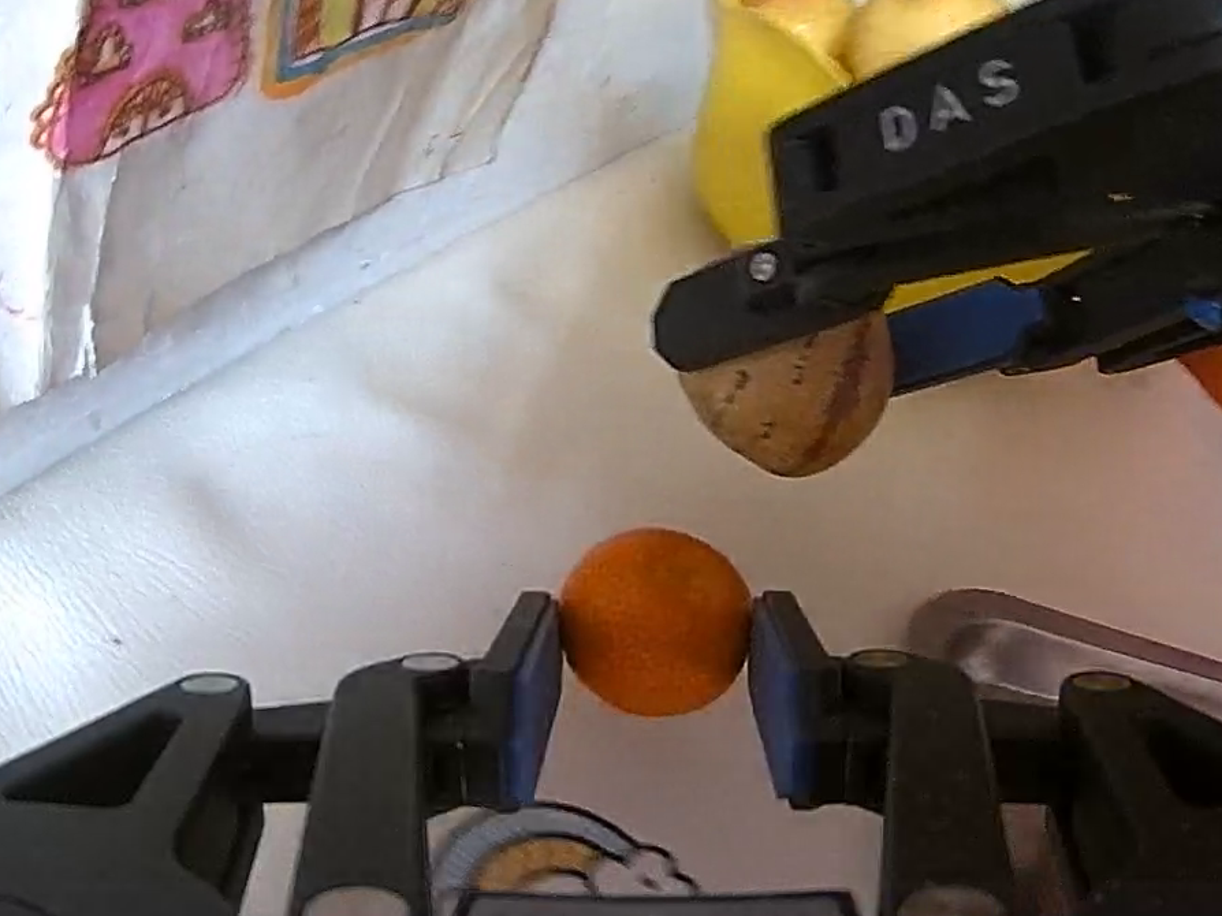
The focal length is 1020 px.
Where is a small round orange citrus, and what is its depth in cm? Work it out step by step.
Position in the image: (655, 624)
Endpoints: (656, 527), (656, 718)
Apparent size = 718 − 527 = 191 px
Physical size ≈ 2.9 cm
Distance = focal length × physical size / apparent size = 1020 × 2.9 / 191 = 15.5 cm
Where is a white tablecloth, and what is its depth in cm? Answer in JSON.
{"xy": [126, 521], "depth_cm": 19.5}
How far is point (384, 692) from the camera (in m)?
0.095
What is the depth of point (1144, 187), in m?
0.126
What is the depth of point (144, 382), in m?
0.213
